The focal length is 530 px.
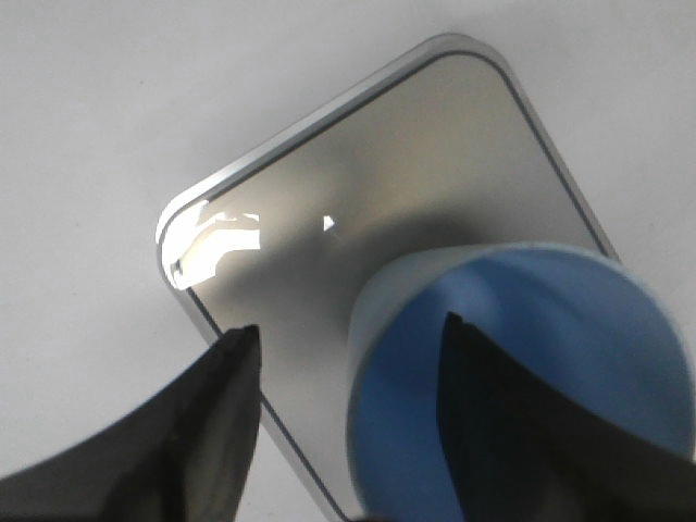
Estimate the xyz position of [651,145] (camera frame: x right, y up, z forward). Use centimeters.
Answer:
(12.5, 3.8, 22.2)

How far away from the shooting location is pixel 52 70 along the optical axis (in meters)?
0.200

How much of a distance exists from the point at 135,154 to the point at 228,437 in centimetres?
14.0

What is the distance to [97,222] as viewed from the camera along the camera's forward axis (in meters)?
0.207

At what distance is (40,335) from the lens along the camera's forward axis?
207 millimetres

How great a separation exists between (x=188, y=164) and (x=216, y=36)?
0.049 m

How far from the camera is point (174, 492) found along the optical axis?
0.074 m

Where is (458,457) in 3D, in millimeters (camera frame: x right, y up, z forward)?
(23, -46, 112)

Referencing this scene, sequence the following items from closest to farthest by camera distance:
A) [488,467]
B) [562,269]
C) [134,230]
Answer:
[488,467] → [562,269] → [134,230]

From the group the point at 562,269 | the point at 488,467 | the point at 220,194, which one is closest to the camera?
the point at 488,467

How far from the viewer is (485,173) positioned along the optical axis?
0.625 ft

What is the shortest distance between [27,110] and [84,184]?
0.033m

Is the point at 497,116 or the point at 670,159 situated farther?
the point at 670,159

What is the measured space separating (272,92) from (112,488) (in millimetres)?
167

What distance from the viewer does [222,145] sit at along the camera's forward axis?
207 millimetres

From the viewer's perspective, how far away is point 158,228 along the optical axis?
210mm

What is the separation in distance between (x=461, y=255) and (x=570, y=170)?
9.6 centimetres

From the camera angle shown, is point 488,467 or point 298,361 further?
point 298,361

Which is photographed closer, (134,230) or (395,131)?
(395,131)

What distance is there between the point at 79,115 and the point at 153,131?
27 millimetres

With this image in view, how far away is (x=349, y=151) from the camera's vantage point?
0.616 ft

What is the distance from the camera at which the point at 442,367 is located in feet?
0.414

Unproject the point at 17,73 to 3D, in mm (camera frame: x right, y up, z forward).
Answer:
(-122, 60, 198)
